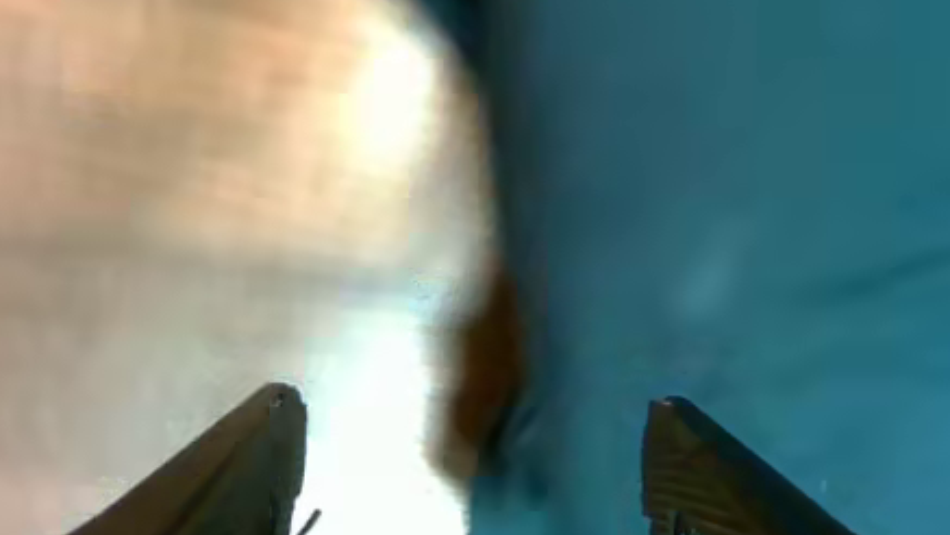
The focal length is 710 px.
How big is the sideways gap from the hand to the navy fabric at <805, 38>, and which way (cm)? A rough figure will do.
Right: 8 centimeters
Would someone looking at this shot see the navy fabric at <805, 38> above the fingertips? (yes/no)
Yes
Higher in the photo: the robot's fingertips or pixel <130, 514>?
The robot's fingertips
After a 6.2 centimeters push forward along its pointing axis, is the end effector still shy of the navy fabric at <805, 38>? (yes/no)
Yes
